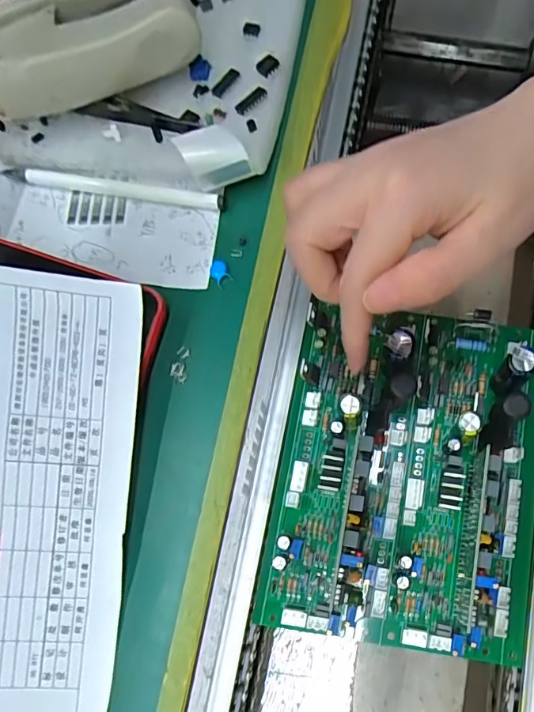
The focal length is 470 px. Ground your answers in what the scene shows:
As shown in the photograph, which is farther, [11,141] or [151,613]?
[11,141]

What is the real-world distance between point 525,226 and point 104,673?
270 mm

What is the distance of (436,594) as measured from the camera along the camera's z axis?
7.85 inches

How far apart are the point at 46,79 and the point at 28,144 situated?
4.3 centimetres

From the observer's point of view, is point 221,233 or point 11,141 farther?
point 11,141

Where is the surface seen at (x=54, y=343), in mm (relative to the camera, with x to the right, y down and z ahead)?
(-99, 0, 259)

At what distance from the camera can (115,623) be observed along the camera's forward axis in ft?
0.702

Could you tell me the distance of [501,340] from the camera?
24.8 cm

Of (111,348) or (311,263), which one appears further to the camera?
(111,348)

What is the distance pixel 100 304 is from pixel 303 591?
0.174 m

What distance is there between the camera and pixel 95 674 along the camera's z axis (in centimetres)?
20.7

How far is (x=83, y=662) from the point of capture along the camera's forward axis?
8.28 inches

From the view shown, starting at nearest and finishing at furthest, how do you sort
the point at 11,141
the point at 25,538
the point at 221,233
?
the point at 25,538 → the point at 221,233 → the point at 11,141

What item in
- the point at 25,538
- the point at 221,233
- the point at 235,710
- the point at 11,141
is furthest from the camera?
the point at 11,141

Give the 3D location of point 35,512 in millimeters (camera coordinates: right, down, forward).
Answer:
(-108, 79, 236)

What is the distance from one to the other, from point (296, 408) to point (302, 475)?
0.037 m

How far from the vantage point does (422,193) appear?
18.2 centimetres

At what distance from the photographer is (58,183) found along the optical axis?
1.069 ft

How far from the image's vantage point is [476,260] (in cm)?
18.0

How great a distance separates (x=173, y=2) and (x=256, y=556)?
278 millimetres

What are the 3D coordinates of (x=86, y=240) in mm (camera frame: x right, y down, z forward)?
(-95, -56, 311)

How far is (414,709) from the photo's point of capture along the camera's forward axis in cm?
25.6

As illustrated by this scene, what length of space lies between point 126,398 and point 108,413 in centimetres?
1.1
